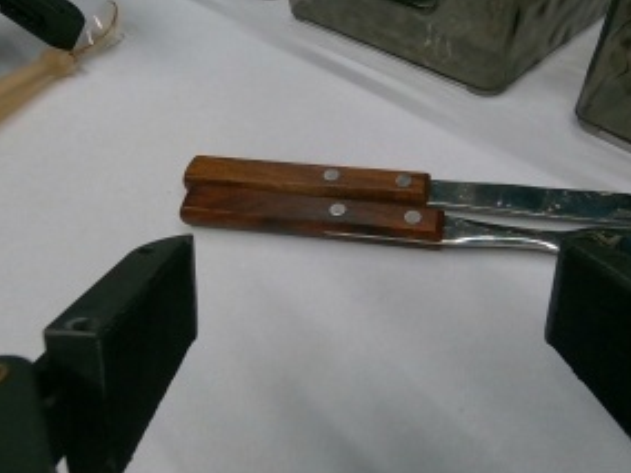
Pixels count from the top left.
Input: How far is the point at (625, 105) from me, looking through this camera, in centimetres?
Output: 17.7 cm.
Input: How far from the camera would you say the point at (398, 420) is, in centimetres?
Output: 13.1 cm.
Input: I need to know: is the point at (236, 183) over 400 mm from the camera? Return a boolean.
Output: False
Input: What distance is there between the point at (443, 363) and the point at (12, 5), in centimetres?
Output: 28.8 cm.
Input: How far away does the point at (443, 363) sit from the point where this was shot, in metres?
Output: 0.140 m.
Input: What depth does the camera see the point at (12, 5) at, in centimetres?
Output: 26.3 cm.
